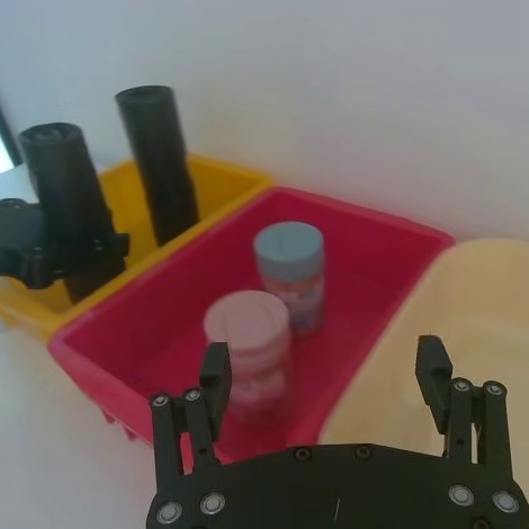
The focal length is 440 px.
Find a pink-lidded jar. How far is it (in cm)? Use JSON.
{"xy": [250, 320], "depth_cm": 25.7}
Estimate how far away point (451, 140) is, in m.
0.336
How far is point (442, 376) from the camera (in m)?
0.157
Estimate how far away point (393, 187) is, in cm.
39.0
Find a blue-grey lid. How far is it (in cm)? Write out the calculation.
Location: (289, 247)
Edges: (256, 252), (323, 252)
Apparent size = 323 - 256 = 67 px
Real size: about 4.7 cm
Depth = focal length * real size / apparent size = 440 * 4.7 / 67 = 30.9 cm
